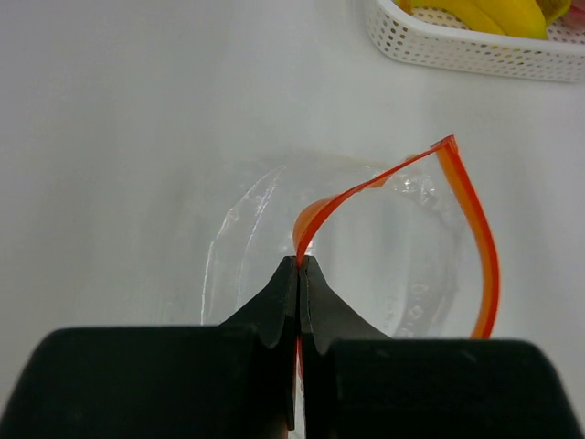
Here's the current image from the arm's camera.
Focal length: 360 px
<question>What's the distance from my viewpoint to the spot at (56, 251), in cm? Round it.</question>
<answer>Approx. 34 cm.</answer>
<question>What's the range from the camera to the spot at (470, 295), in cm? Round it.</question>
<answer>Approx. 37 cm.</answer>
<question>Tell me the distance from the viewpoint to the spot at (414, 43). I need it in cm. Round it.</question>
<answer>Approx. 36 cm.</answer>
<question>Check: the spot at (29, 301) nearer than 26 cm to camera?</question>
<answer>No.</answer>
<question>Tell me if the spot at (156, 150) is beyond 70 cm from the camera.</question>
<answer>No.</answer>
